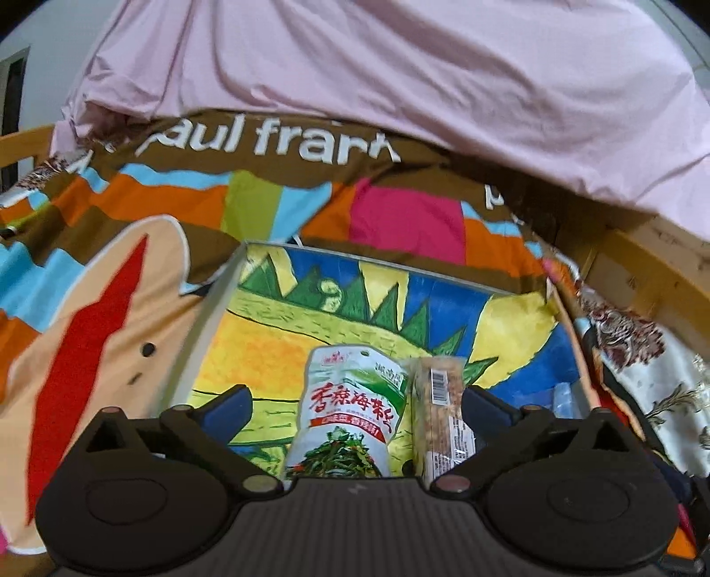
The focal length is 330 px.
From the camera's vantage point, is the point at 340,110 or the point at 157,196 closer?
the point at 157,196

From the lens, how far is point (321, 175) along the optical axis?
0.370 metres

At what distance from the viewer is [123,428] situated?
67 millimetres

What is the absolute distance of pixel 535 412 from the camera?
0.275 feet

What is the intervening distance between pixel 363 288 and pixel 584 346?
0.265 m

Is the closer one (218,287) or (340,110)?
(218,287)

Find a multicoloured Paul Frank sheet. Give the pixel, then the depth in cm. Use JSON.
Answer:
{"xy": [399, 218], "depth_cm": 36.7}

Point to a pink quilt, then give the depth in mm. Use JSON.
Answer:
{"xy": [399, 67], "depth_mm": 414}

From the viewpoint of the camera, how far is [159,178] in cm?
31.4

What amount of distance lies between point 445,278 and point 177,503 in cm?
32.2

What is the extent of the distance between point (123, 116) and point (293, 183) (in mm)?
487

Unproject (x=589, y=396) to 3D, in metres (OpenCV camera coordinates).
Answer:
(0.228, 0.086, 0.256)

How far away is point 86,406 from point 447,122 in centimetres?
54.4

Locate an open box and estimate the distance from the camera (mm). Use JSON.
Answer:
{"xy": [222, 284], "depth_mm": 275}

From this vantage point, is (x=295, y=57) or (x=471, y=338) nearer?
(x=471, y=338)

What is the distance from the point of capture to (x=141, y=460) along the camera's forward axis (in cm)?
5.4

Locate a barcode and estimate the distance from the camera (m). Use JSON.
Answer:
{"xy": [439, 387], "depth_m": 0.236}

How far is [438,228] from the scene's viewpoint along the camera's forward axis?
0.376m

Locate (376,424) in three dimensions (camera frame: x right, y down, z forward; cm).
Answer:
(1.3, 7.9, 21.4)

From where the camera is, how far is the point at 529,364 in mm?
308

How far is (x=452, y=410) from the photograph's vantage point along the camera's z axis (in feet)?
0.729
